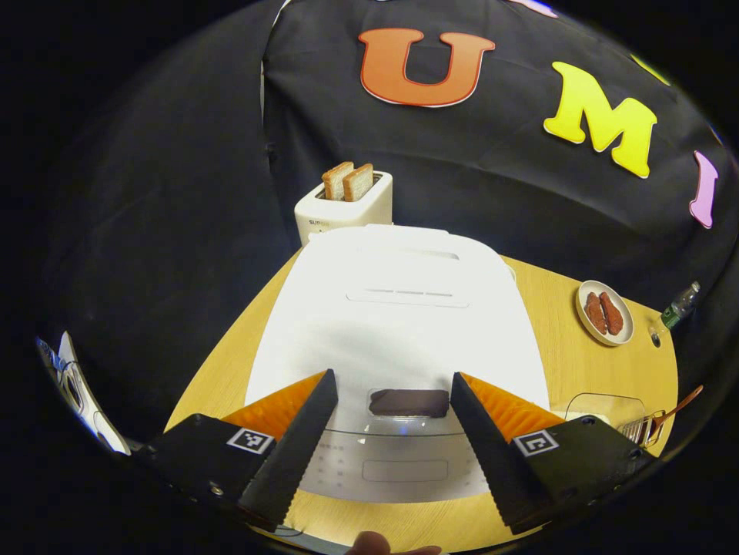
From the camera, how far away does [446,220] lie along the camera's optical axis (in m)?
0.577

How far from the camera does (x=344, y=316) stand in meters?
0.198

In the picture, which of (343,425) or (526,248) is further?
(526,248)

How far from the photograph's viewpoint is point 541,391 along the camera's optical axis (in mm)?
130

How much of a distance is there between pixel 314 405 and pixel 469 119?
0.588 meters

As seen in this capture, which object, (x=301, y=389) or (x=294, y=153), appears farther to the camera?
(x=294, y=153)

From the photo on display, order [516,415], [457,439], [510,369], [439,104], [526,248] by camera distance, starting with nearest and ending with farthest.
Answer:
[516,415]
[457,439]
[510,369]
[439,104]
[526,248]

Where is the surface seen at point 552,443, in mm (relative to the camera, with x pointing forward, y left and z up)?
(48, -61, -67)

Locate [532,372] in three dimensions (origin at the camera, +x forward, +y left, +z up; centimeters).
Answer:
(14.5, -12.2, -8.4)

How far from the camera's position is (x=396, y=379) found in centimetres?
15.9

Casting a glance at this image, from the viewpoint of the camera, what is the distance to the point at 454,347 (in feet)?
0.567

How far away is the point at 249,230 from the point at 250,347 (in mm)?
419

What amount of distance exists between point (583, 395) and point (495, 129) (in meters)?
0.613

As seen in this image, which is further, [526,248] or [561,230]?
[526,248]

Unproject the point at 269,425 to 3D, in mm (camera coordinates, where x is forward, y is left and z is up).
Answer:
(87, 49, -75)

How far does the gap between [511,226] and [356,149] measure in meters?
0.439

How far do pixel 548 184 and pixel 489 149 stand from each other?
17.0 cm

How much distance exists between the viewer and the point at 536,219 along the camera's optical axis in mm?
485

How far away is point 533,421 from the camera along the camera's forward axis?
0.073 metres

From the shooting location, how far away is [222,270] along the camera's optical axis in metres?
0.611

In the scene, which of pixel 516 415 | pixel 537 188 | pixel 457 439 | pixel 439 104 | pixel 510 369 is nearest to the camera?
pixel 516 415

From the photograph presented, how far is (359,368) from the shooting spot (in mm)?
166

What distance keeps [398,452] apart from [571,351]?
394mm
